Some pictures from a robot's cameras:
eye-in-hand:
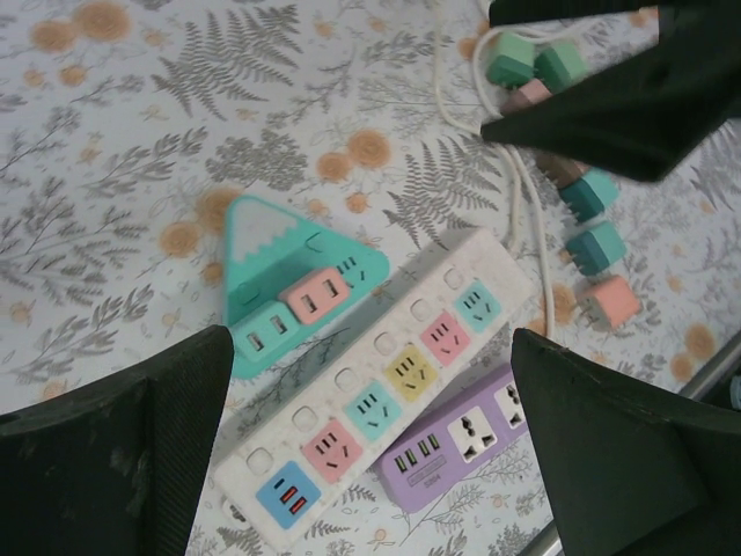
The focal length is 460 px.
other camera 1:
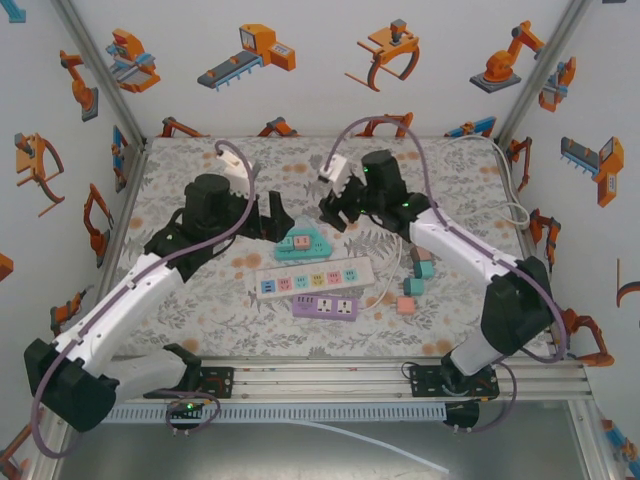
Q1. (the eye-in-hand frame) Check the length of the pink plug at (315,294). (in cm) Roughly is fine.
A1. 4 cm

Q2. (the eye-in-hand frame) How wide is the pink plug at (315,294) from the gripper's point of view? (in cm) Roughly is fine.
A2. 3 cm

